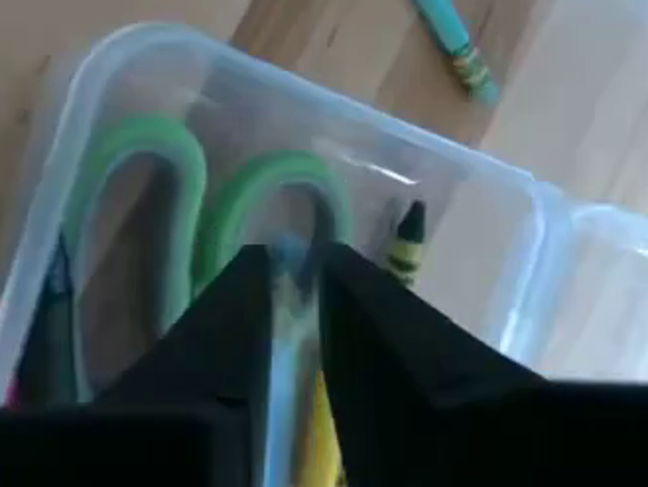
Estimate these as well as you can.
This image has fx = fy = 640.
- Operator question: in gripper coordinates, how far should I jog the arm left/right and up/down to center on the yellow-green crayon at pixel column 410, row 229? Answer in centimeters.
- right: 3.7 cm, then down: 2.1 cm
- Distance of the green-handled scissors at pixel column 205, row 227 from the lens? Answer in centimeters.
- roughly 14.1 cm
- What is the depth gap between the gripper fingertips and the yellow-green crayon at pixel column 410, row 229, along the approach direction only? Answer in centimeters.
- roughly 5.6 cm
